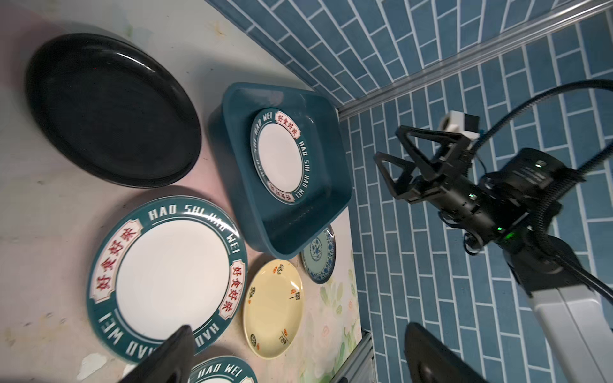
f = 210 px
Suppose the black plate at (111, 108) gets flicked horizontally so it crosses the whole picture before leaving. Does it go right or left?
right
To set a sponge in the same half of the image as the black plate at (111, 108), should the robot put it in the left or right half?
left
